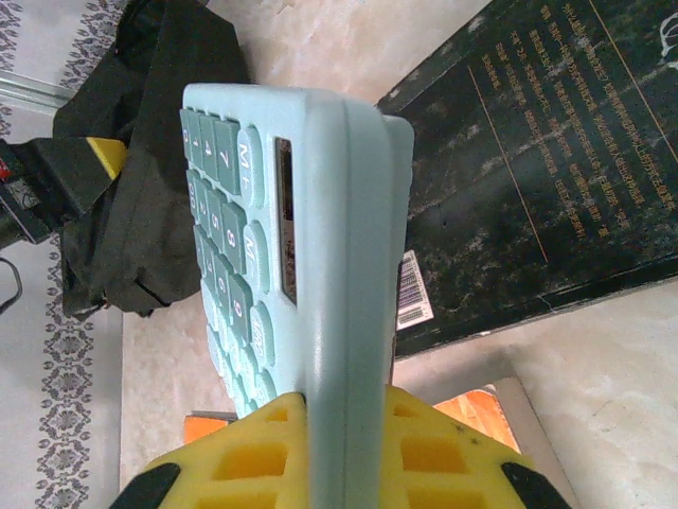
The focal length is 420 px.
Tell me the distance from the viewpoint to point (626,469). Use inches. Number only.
6.3

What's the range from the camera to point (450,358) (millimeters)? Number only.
222

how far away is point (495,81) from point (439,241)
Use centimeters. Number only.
7.9

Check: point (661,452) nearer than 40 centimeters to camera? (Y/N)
Y.

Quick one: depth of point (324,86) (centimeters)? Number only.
31.8

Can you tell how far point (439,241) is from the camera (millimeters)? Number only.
213

